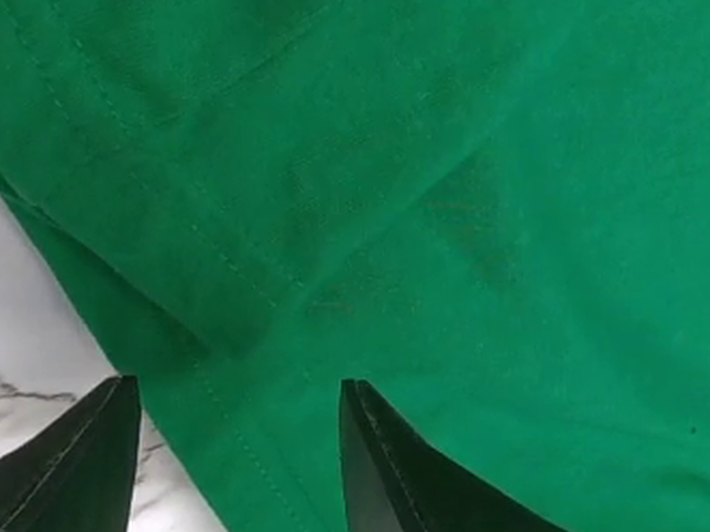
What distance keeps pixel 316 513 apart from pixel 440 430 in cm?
3.5

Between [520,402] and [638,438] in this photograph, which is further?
[638,438]

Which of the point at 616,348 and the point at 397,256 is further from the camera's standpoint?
the point at 616,348

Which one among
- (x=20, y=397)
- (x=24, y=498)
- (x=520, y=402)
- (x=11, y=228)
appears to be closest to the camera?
(x=24, y=498)

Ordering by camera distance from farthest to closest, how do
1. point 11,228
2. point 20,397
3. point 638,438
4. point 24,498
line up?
point 638,438 > point 20,397 > point 11,228 > point 24,498

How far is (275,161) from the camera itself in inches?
5.56

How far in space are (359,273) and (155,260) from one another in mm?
41

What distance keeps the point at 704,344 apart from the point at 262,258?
126 mm

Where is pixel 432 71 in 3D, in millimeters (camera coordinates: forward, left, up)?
(141, -12, 32)

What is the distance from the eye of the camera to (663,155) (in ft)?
0.582

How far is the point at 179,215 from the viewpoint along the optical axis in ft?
0.450

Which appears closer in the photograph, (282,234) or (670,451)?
(282,234)

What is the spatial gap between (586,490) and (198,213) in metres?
0.154

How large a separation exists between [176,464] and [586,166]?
10.7 cm

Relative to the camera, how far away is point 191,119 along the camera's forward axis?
130mm

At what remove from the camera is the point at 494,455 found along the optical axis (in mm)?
215

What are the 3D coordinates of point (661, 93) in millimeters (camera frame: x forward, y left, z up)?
(167, -58, 33)

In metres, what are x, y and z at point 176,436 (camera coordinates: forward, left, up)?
(0.171, 0.037, -0.035)

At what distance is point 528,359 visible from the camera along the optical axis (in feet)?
0.624

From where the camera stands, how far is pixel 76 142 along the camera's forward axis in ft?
0.405

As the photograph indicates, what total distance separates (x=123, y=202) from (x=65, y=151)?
1.3 cm

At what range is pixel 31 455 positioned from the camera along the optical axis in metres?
0.101

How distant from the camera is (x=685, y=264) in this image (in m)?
0.199
